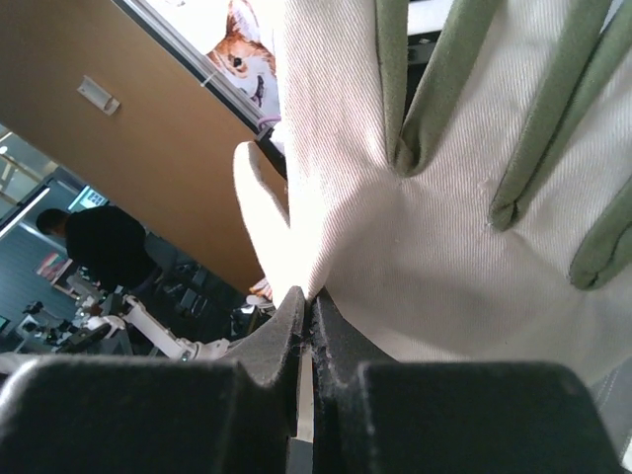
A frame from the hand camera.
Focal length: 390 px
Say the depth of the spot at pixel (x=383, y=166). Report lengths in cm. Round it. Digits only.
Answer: 12
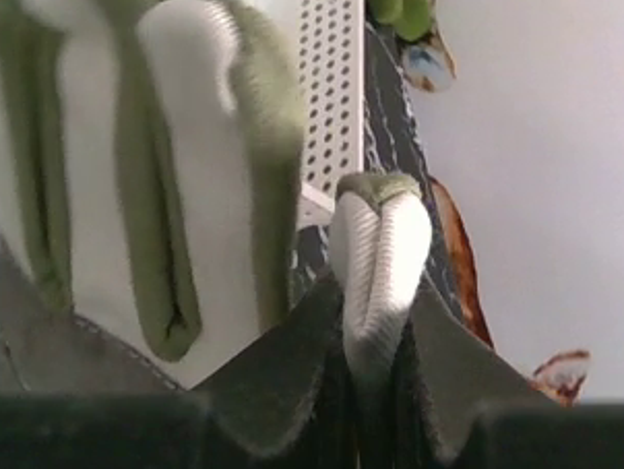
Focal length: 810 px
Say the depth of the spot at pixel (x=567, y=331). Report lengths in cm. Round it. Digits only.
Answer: 82
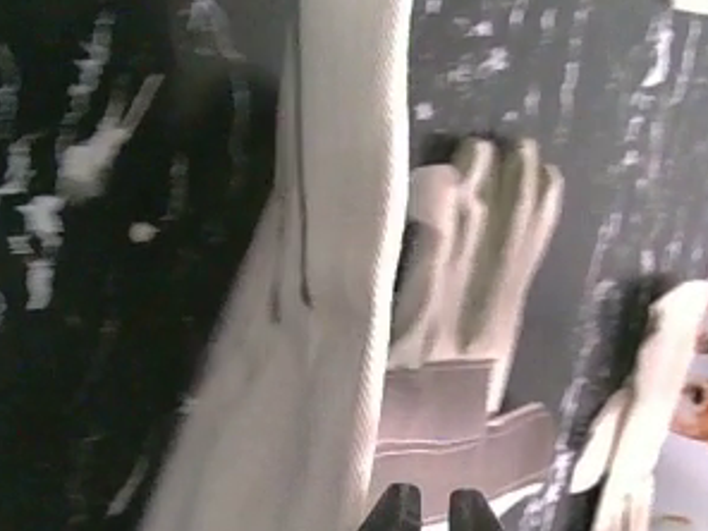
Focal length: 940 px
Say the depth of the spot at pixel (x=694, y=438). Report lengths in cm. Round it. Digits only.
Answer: 83
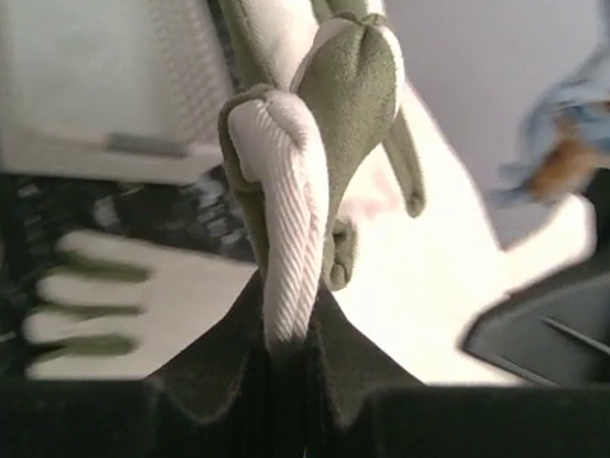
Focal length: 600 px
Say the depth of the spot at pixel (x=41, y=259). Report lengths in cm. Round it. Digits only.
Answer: 48
